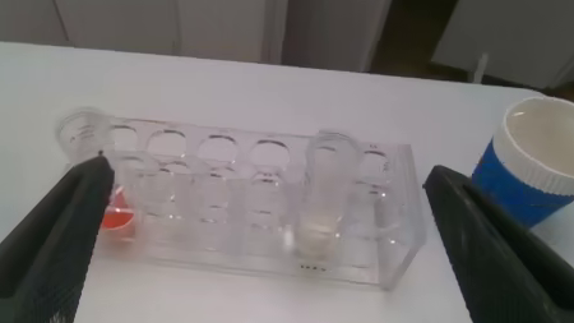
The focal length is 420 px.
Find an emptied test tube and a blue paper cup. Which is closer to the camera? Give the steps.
Emptied test tube: pixel (332, 155), depth ≈ 22.9 cm
Blue paper cup: pixel (556, 152), depth ≈ 28.3 cm
Compare the depths: 22.9 < 28.3
Closer to the camera: emptied test tube
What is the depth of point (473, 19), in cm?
133.4
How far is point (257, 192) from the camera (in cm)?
27.9
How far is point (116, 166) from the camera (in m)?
0.286
